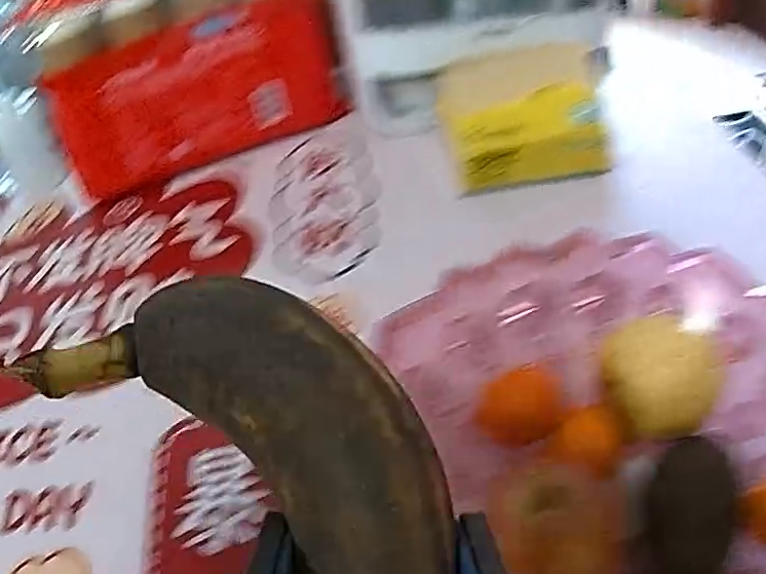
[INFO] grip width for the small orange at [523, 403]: 0.05 m
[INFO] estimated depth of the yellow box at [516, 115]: 0.48 m
